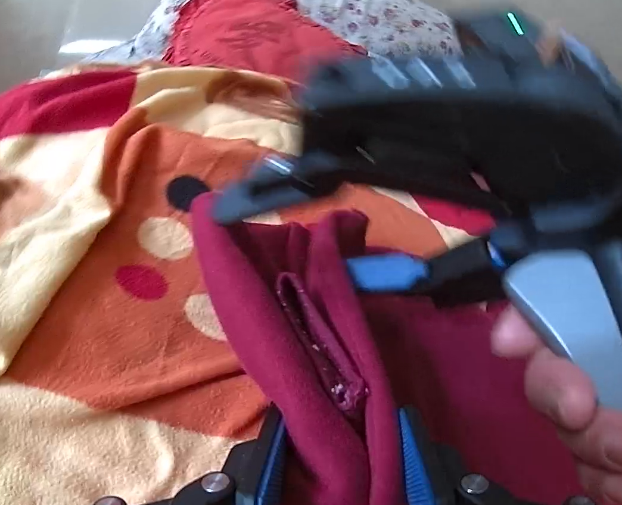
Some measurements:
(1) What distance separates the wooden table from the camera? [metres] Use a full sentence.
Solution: This image doesn't seem to have a wooden table in it.
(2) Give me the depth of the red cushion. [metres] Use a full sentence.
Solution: The z-distance from the camera to the red cushion is 0.637m.
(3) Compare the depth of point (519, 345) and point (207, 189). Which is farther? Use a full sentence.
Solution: Comparing point (519, 345) with point (207, 189), the object at greater depth is point (207, 189).
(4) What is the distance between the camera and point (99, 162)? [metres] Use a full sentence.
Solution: The depth of point (99, 162) is 0.212m.
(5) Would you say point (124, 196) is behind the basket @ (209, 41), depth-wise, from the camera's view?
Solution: I can't tell, because I don't see any basket.
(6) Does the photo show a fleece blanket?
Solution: Yep.
